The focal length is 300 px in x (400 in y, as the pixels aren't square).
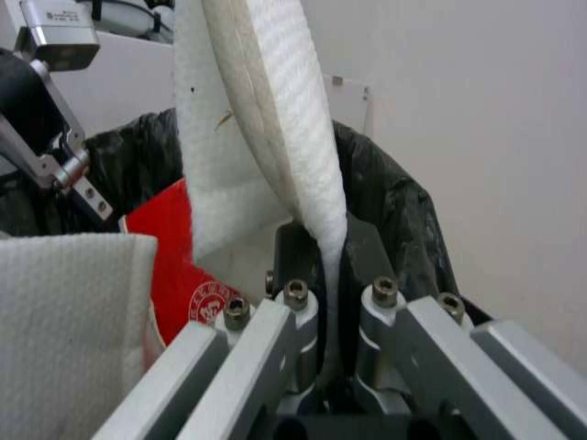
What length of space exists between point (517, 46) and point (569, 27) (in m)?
0.099

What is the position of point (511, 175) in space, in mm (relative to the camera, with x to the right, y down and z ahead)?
(604, -95, 829)

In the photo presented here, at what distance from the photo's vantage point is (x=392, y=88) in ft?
3.537

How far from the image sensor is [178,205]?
232 millimetres

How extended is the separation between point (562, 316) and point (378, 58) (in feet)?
2.673

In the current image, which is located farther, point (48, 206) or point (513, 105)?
point (513, 105)

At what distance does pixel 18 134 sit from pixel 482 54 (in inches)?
40.69

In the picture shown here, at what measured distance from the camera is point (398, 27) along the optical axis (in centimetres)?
104.2

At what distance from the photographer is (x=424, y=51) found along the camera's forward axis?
983 millimetres

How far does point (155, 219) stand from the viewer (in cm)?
23.4

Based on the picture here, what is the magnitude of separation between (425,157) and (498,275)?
0.346 meters

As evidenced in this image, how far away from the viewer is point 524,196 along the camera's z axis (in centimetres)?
81.2

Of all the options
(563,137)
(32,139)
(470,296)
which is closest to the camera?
(32,139)

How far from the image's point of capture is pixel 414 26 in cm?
100.3

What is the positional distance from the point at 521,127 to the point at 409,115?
32.6cm

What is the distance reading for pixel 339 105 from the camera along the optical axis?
1046 millimetres

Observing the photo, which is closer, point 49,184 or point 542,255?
point 49,184

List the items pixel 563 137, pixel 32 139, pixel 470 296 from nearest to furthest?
pixel 32 139 → pixel 563 137 → pixel 470 296

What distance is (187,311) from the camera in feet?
0.756

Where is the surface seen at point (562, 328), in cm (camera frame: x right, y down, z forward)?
(69.7, 21.2, 77.7)

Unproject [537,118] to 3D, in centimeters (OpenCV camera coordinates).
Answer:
(63.5, -19.9, 78.0)

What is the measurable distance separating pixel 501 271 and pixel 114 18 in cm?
128.3

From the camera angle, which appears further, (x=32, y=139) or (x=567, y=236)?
(x=567, y=236)
